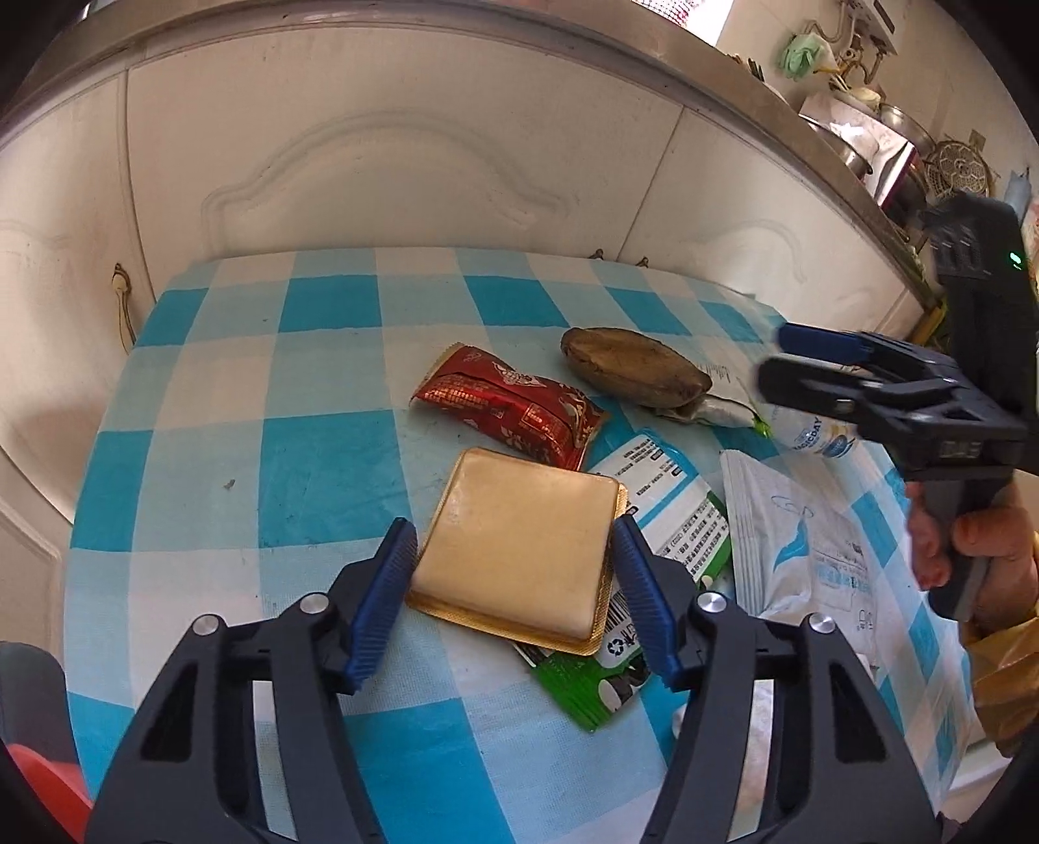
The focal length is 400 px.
In the photo, is the flat gold square packet seen at (519, 558) further right or further left than the white plastic bag seen at (799, 552)?
Left
Camera directions only: what left/right, up/down and forward/back move takes the red snack packet seen at (510, 405) to the white plastic bag seen at (799, 552)? No need to be exact.
Right 123 millimetres, down 62 millimetres and back 24 millimetres
To get the red snack packet seen at (510, 405) to the flat gold square packet seen at (519, 558), which way does it have to go in the frame: down or up?
Down
From the red snack packet seen at (510, 405), is the green barcode pouch seen at (656, 532) down or up in the frame?
Down
